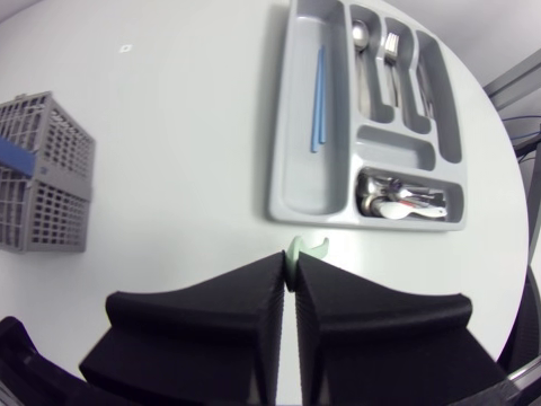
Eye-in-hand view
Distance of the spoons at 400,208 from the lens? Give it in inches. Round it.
11 inches
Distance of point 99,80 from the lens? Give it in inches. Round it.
11 inches
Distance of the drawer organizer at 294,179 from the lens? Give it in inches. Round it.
12 inches
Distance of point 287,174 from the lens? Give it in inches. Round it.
12 inches
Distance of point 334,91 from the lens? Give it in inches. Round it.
13 inches
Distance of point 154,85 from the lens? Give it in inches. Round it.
12 inches
